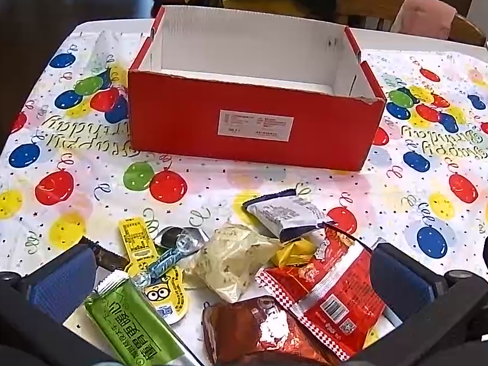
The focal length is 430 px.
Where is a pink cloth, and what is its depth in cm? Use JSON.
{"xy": [426, 17], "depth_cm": 105.5}
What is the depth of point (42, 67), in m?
2.071
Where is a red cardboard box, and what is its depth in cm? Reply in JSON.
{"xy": [227, 84], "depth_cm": 43.1}
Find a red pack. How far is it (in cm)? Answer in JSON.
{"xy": [328, 294], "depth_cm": 30.3}
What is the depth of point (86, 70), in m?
0.633
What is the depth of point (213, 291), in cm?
36.1
